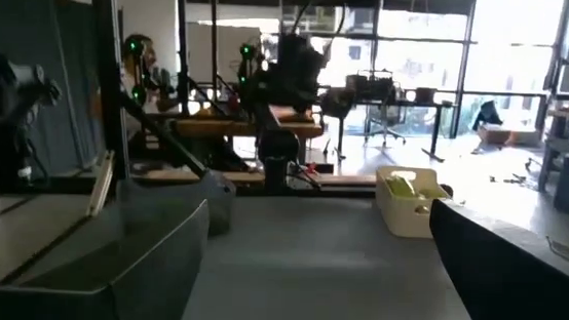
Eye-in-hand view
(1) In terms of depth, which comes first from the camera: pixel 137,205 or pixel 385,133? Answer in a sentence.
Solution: Pixel 137,205 is the nearer one.
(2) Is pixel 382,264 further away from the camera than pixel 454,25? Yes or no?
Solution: No
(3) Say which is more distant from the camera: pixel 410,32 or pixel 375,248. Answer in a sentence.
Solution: Pixel 410,32 sits farther back.
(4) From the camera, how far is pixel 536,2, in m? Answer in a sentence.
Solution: That's 4.13 m.
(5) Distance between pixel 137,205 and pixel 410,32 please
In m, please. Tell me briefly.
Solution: 4.48 m or so.
